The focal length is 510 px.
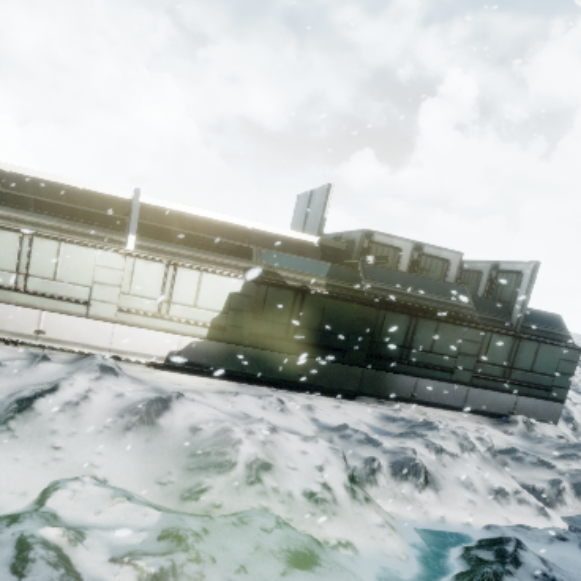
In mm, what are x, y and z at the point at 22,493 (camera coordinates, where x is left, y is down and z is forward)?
(3813, 2881, 6377)

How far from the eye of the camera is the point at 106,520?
20.3 ft

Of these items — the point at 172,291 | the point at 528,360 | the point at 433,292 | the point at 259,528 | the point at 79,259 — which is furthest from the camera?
the point at 528,360

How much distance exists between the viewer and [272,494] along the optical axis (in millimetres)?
7910

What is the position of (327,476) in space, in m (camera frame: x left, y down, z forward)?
(-0.64, 3.34, 8.85)

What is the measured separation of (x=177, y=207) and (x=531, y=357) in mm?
11926

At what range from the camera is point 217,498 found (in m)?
7.49

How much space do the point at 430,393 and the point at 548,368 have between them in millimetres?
4088

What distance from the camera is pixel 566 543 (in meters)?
10.0

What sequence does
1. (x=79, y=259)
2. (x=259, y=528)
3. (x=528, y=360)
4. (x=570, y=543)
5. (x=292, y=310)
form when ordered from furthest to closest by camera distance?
(x=528, y=360) > (x=292, y=310) > (x=79, y=259) > (x=570, y=543) > (x=259, y=528)

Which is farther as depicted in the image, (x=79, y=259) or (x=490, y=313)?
(x=490, y=313)

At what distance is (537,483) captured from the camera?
39.5 ft

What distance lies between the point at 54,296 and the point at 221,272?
4.33 metres

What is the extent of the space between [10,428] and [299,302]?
8.41m

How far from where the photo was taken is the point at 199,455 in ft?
27.3

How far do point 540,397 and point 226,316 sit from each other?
1057cm

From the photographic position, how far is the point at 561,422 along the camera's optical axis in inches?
700

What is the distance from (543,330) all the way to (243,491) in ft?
43.5

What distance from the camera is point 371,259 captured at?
16.3 meters

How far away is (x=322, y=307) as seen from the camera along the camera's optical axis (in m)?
14.5

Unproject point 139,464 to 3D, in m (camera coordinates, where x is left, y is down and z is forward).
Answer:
(2.53, 2.93, 7.87)

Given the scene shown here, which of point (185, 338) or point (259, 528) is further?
point (185, 338)

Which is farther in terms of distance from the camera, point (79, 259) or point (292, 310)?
point (292, 310)
